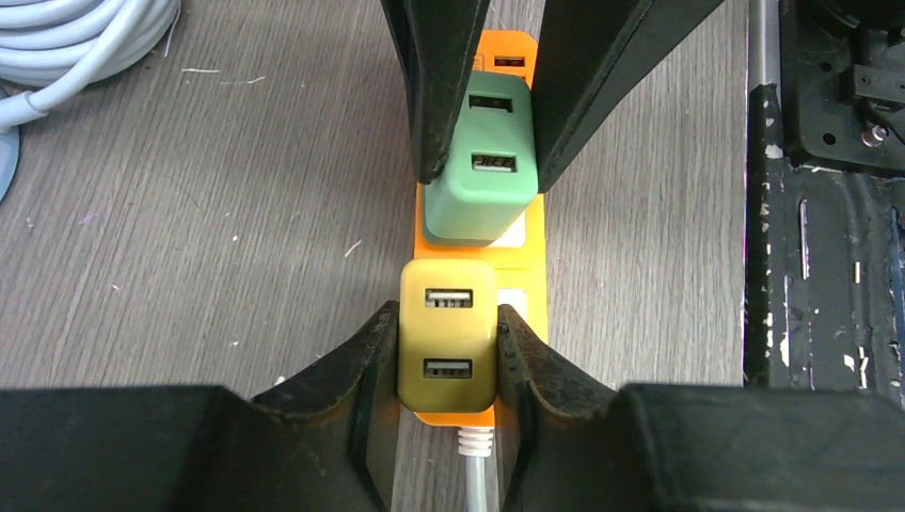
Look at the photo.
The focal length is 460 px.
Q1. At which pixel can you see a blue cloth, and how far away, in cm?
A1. Not in the image

Q2. how far ahead along the gripper direction is the green plug
[cm] Just the number.
A2. 1.7

